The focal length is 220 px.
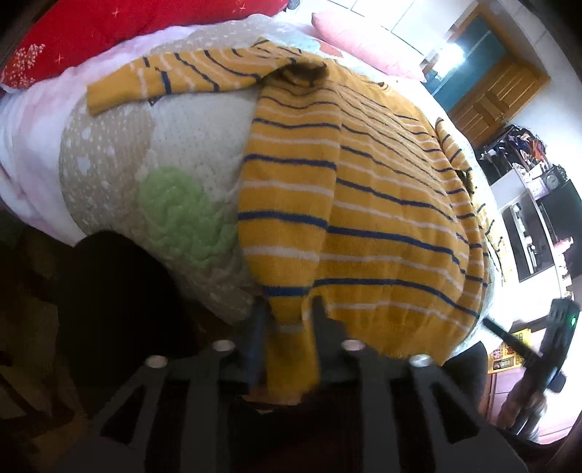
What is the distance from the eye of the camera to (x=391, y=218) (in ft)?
0.548

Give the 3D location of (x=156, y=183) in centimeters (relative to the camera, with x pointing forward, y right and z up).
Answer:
(13.6, -9.6, 4.3)

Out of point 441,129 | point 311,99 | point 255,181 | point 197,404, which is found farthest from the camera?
point 441,129

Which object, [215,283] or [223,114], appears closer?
[223,114]

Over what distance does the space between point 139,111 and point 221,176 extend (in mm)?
99

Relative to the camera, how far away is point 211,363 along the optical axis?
0.216ft

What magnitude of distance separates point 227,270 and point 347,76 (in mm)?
384

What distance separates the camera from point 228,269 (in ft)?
0.561

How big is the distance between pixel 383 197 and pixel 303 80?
170mm

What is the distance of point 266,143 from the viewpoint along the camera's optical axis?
145mm

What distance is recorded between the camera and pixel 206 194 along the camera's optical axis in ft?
0.473

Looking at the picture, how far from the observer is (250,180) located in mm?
138

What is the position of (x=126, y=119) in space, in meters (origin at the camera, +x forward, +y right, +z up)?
(0.123, -0.131, 0.100)

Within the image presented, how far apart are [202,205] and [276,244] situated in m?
0.061

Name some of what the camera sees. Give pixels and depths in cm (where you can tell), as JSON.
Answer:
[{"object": "red pillow", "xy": [73, 32]}, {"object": "mustard sweater", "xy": [393, 218], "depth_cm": 16.8}, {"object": "wooden door", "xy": [498, 98]}, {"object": "pink pillow", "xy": [363, 43]}, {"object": "quilted bedspread", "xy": [120, 163], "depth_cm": 12.7}]

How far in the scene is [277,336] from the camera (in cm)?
13.7

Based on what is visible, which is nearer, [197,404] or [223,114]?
[197,404]

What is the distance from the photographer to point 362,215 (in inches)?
6.25
